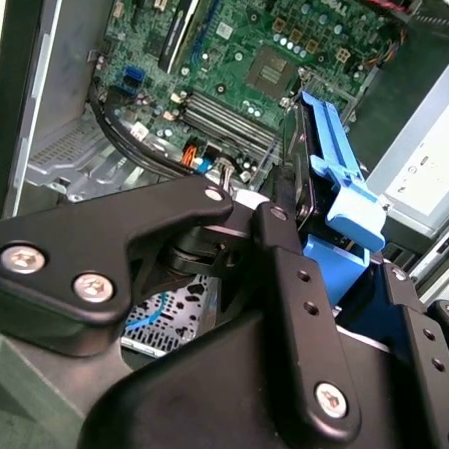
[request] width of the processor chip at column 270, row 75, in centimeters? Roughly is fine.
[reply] 4
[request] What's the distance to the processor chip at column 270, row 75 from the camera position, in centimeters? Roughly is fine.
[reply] 40
